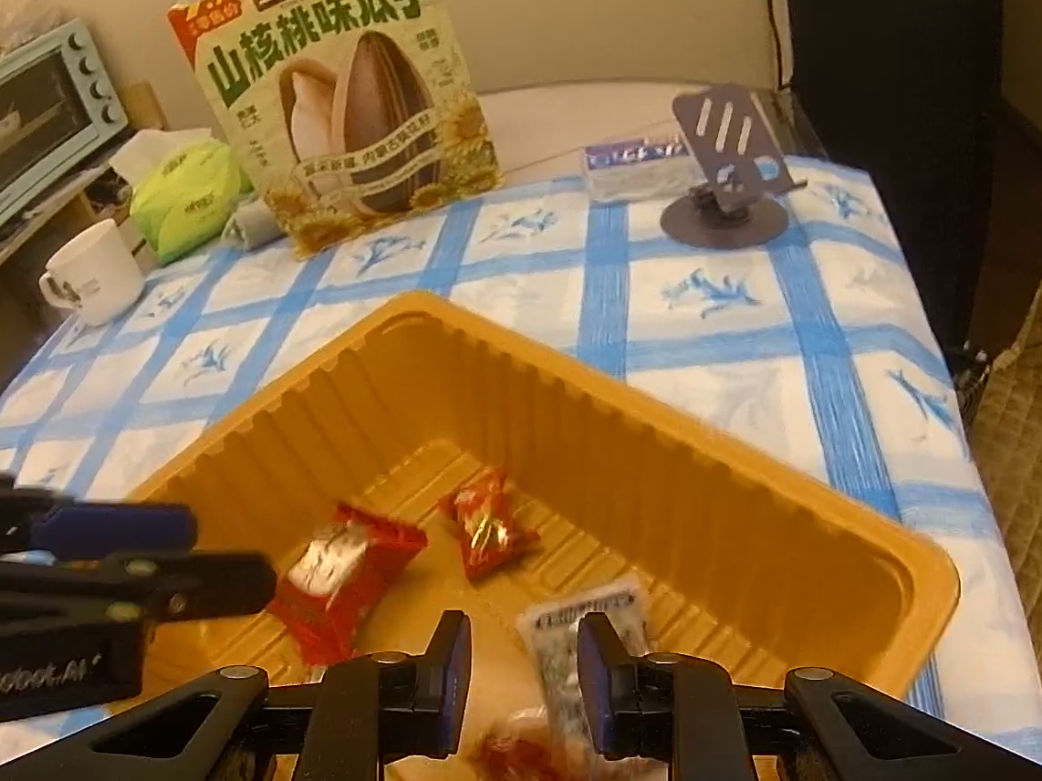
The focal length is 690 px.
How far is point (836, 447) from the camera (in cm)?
28.0
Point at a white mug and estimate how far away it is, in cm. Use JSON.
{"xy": [91, 276], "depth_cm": 54.0}
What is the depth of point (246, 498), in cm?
29.2
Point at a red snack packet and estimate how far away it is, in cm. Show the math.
Location: (354, 557)
Endpoints: (302, 556), (375, 603)
Span in pixels = sqrt((375 - 302)^2 + (603 - 556)^2) = 87 px
Real span: about 3.5 cm
Distance from the camera = focal length * real span / span in pixels = 690 * 3.5 / 87 = 27.8 cm
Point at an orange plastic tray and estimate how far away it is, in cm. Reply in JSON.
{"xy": [765, 573], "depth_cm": 21.4}
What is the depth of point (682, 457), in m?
0.223
